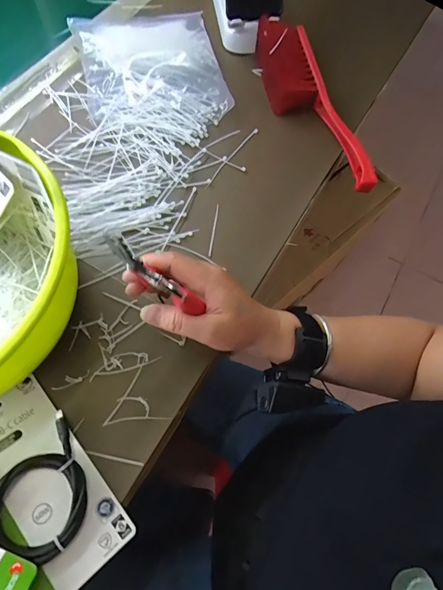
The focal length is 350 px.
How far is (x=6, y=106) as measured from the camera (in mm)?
484

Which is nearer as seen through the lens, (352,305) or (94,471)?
(94,471)

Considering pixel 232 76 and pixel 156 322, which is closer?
pixel 156 322

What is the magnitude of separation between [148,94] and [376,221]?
2.879 ft

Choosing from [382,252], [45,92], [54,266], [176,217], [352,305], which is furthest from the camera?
[352,305]

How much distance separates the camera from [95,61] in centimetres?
49.7

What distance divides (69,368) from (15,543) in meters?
0.14

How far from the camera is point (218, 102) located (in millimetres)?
480

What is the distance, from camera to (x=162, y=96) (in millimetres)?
476

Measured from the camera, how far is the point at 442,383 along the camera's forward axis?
0.30m

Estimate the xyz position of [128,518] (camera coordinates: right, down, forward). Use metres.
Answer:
(-0.080, 0.193, 0.301)

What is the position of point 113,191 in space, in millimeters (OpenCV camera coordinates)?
(-130, -125, 428)

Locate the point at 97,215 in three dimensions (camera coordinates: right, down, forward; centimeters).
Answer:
(-14.6, -9.4, 41.7)

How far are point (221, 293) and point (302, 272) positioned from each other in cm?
69.5

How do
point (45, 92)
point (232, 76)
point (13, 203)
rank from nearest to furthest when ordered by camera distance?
1. point (13, 203)
2. point (45, 92)
3. point (232, 76)

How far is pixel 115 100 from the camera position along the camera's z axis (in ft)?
1.55

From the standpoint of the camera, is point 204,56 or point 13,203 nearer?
point 13,203

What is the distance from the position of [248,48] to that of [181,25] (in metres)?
0.11

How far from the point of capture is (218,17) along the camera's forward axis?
559 millimetres

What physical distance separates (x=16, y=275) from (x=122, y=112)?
26.9 cm

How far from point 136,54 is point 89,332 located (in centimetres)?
39.7

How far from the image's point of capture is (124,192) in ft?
1.40

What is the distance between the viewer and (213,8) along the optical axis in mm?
585
